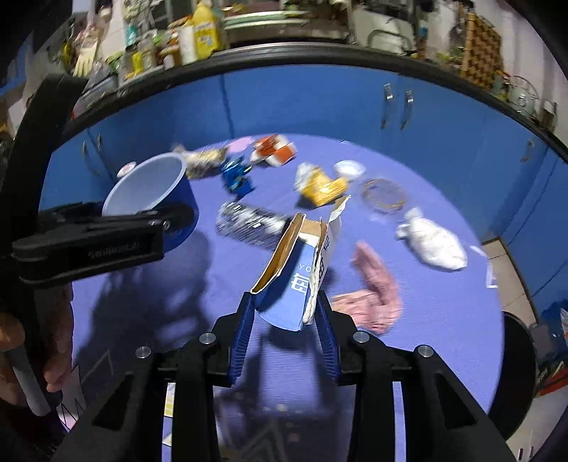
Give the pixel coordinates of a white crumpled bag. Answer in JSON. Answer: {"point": [432, 242]}
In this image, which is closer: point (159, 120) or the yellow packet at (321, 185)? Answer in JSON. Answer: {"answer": "yellow packet at (321, 185)"}
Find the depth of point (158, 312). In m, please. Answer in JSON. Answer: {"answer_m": 0.170}
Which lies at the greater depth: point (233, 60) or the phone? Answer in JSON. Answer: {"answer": null}
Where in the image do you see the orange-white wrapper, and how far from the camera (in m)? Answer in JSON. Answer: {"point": [275, 151], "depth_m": 0.308}
